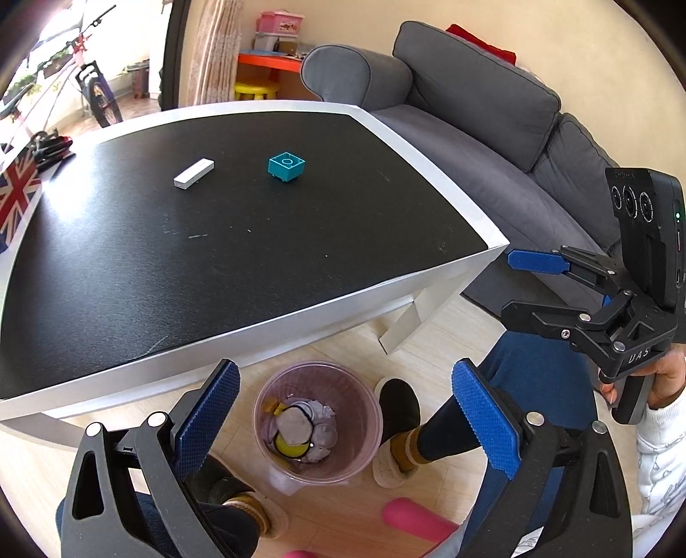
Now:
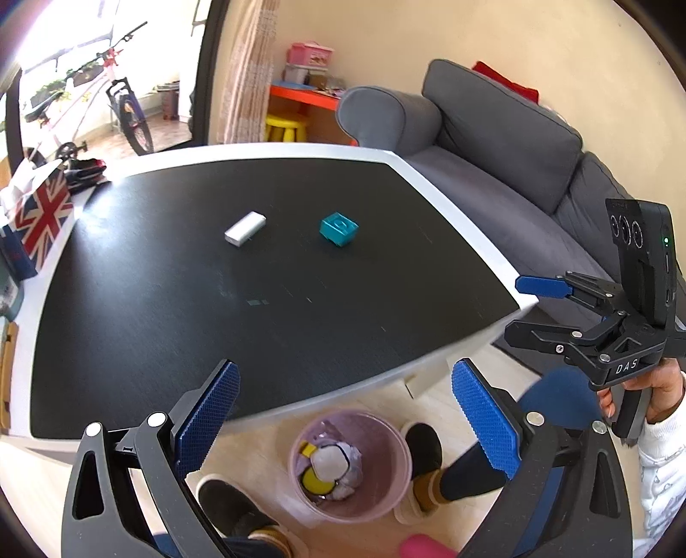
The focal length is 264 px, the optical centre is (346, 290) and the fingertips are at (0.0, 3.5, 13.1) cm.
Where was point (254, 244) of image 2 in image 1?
[201, 186]
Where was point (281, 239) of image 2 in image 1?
[228, 180]
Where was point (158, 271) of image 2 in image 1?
[111, 221]
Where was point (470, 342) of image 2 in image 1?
[430, 277]
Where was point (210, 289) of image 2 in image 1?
[155, 229]
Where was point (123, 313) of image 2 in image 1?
[78, 264]
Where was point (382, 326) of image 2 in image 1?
[326, 254]
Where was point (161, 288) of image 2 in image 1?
[112, 235]
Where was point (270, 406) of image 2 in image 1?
[209, 334]
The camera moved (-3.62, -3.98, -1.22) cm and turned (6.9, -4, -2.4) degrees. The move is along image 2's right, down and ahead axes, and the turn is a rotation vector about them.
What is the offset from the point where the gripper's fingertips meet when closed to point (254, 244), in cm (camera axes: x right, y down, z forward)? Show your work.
Same point in image 1: (201, 186)
Lens distortion: too large to triangulate
Depth by eye ≈ 29.1 cm
Right of the camera ≈ -10.6 cm
Down from the camera ≈ -5.4 cm
From the fingertips = (right, down, depth) - fingertips = (-10.6, -5.4, 29.1) - (0.0, 3.5, 13.1) = (-10.6, -8.9, 16.0) cm
Would the fingertips close on that exact spot? no
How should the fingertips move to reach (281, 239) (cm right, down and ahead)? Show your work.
Same point in image 1: (228, 180)
Lens distortion: too large to triangulate
Depth by eye ≈ 30.7 cm
Right of the camera ≈ -7.9 cm
Down from the camera ≈ -6.2 cm
From the fingertips = (right, down, depth) - fingertips = (-7.9, -6.2, 30.7) - (0.0, 3.5, 13.1) = (-7.9, -9.7, 17.6) cm
Would the fingertips close on that exact spot? no
